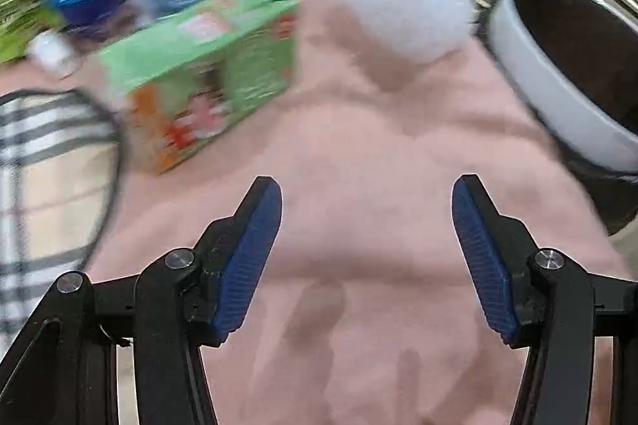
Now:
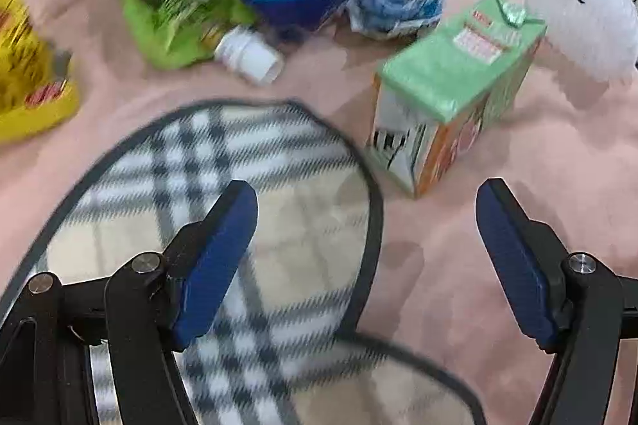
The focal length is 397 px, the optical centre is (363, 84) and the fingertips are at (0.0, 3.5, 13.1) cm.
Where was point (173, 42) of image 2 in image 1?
[2, 45]
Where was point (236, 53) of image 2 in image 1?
[36, 51]
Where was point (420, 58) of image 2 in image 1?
[131, 42]
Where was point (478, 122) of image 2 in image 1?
[223, 103]
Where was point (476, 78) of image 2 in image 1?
[177, 57]
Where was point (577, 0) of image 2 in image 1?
out of view
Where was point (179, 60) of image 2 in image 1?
[1, 60]
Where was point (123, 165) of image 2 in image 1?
out of view
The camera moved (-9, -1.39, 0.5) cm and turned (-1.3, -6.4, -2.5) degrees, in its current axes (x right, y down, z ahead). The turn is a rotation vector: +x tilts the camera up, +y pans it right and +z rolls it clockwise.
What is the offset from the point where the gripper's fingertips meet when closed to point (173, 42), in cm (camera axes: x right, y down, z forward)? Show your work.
In image 1: (2, 45)
Lens distortion: too large to triangulate
Depth by eye ~ 15.4 cm
Right of the camera ~ -8.0 cm
Down from the camera ~ -1.8 cm
Offset = (right, down, depth) - fingertips = (-8.0, -1.8, 15.4) - (0.0, 3.5, 13.1) = (-8.0, -5.3, 2.3) cm
Between the fingers? no
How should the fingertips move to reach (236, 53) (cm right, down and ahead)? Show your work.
In image 1: (36, 51)
Lens distortion: too large to triangulate
Depth by eye ~ 16.2 cm
Right of the camera ~ -5.4 cm
Down from the camera ~ -1.3 cm
Offset = (right, down, depth) - fingertips = (-5.4, -1.3, 16.2) - (0.0, 3.5, 13.1) = (-5.4, -4.8, 3.1) cm
Between the fingers? no
